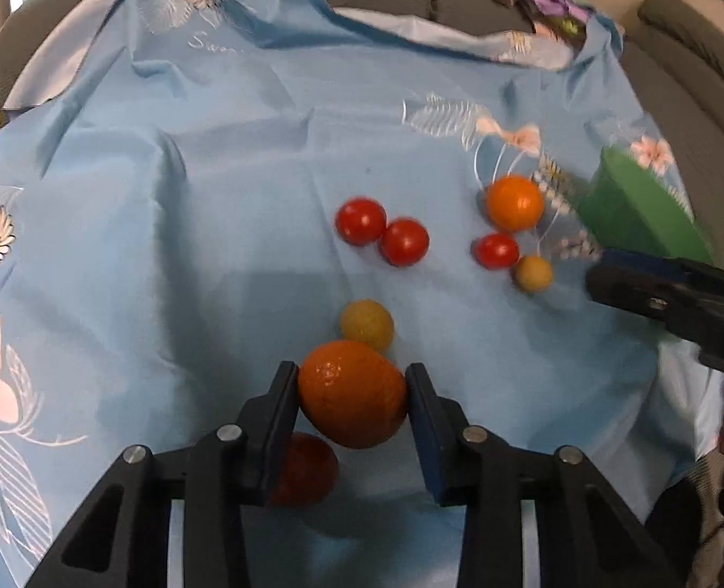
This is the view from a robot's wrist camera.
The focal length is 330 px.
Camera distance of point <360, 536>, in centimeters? Its depth is about 10.8 centimeters.
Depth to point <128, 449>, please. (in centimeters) 6.2 centimeters, roughly.
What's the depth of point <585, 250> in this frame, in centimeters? Estimated at 20.2 centimeters.
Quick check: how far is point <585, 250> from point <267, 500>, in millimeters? About 248 millimeters, straight-line.
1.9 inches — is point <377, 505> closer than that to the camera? no
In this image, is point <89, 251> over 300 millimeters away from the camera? no
